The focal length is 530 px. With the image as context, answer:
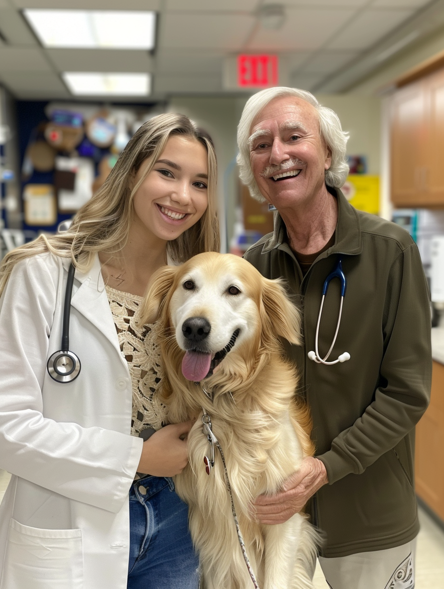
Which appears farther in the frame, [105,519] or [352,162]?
[352,162]

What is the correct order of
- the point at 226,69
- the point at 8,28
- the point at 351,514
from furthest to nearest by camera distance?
the point at 226,69, the point at 8,28, the point at 351,514

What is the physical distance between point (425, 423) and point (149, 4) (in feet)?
11.3

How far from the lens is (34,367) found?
3.68 ft

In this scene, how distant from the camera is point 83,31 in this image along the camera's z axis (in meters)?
4.55

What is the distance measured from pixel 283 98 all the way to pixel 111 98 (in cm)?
639

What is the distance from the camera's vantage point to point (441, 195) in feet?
12.2

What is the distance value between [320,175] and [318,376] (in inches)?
20.9

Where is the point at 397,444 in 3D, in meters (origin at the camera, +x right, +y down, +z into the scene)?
(0.47, 0.40, 1.40)

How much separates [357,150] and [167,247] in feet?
14.4

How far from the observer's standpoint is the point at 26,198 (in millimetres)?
7371

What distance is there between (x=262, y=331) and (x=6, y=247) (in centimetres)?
266

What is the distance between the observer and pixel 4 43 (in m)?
4.86

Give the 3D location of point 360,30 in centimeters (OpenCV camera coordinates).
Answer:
(121, -229, 460)

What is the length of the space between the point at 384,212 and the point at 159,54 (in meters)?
2.64

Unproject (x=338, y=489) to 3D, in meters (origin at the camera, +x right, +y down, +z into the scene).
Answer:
(0.30, 0.51, 1.38)

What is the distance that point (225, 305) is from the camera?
4.15 ft

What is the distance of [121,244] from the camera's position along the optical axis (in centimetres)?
134

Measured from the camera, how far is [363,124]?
5.27 metres

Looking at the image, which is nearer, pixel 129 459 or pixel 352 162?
pixel 129 459

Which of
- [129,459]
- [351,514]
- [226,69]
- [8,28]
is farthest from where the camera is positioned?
[226,69]

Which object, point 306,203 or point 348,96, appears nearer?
point 306,203

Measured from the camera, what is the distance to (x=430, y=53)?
478cm
